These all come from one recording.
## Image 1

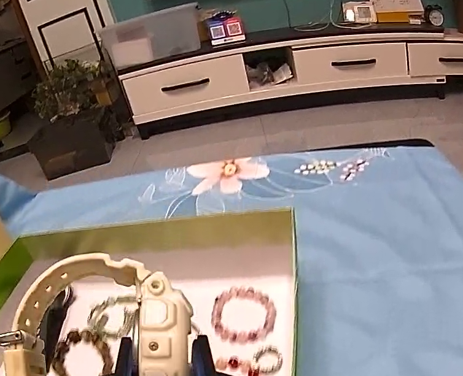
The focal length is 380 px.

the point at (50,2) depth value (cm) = 180
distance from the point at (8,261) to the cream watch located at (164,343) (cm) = 30
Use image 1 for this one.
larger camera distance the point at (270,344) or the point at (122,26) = point at (122,26)
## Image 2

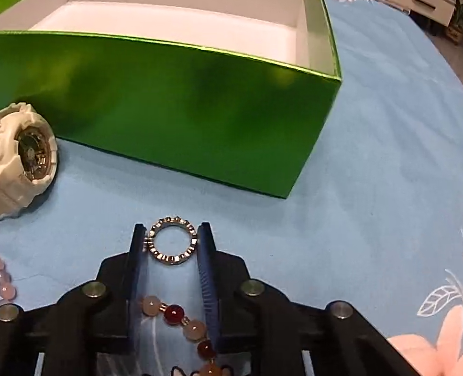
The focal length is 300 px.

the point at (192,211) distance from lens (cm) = 14
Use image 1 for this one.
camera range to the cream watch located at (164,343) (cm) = 10
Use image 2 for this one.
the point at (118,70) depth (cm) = 10
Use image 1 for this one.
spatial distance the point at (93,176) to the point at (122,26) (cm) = 76
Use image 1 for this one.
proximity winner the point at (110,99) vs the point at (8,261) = point at (8,261)
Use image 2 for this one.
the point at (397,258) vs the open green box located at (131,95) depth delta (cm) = 3
